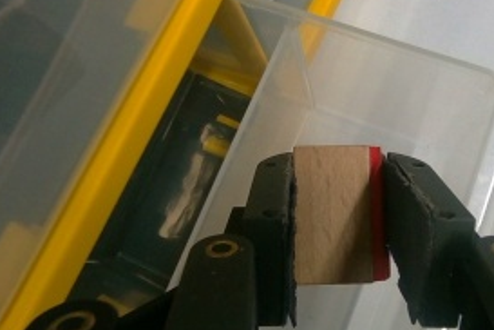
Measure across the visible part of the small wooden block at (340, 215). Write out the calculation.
True span ≈ 2.9 cm
Edges: (339, 147), (341, 281)
Span in pixels = √((341 - 339)² + (281 - 147)²) = 134 px
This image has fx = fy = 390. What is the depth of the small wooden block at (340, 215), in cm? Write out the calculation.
Distance = focal length × true span / span in pixels = 390 × 2.9 / 134 = 8.4 cm
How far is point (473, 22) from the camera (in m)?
0.23
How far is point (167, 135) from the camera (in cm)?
21.2
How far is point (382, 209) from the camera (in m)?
0.09
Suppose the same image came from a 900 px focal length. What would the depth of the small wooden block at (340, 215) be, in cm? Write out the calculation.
Distance = focal length × true span / span in pixels = 900 × 2.9 / 134 = 19.5 cm
